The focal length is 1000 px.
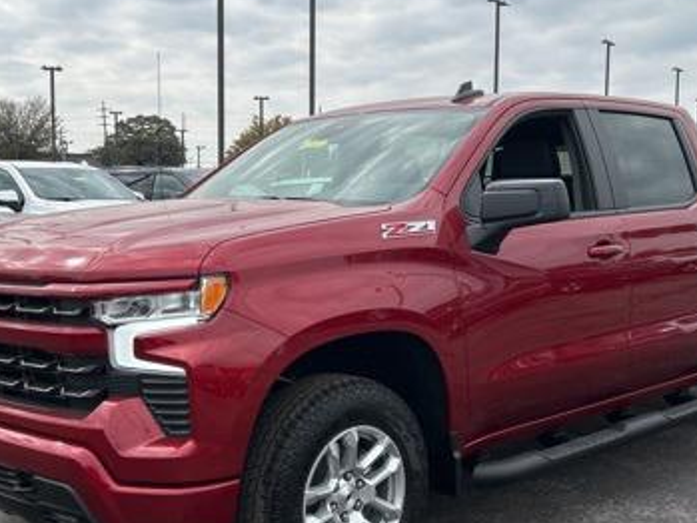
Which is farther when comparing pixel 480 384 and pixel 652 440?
pixel 652 440

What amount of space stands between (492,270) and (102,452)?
1.63m

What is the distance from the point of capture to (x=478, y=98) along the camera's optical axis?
4.41m

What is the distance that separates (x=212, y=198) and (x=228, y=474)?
166 centimetres

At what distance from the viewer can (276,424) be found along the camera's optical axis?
10.2ft

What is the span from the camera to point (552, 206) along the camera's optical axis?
3697 millimetres

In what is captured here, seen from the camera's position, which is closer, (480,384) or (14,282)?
(14,282)

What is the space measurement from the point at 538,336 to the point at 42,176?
9246 mm

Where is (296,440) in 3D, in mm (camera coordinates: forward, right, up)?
(3107, -163, -561)

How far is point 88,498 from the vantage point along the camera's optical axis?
2.92 metres

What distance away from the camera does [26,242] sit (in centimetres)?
332

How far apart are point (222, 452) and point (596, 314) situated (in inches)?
76.5

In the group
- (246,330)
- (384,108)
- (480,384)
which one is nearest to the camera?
(246,330)

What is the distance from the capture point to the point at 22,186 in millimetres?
11596

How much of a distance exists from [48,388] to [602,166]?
8.91 ft

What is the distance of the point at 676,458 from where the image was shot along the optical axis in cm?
532

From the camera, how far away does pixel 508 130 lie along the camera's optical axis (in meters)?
4.18

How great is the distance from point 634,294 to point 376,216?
1.55m

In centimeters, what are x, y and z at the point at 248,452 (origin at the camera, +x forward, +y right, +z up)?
(310, -31, -60)

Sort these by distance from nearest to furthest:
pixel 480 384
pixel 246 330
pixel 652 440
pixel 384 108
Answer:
pixel 246 330, pixel 480 384, pixel 384 108, pixel 652 440

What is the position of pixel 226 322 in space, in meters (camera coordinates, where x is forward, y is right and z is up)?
(2.99, -0.37, -0.18)

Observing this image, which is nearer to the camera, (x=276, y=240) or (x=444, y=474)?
(x=276, y=240)

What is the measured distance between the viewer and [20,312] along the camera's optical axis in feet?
10.3
